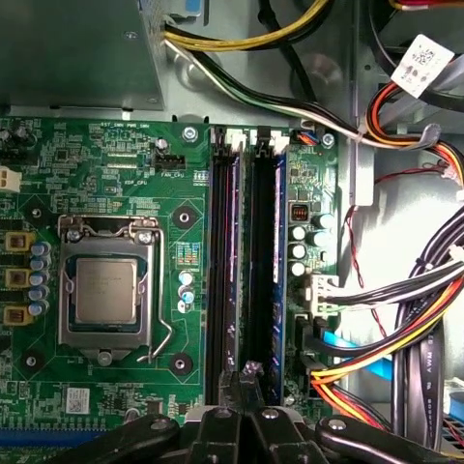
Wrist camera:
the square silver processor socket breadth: 1in.
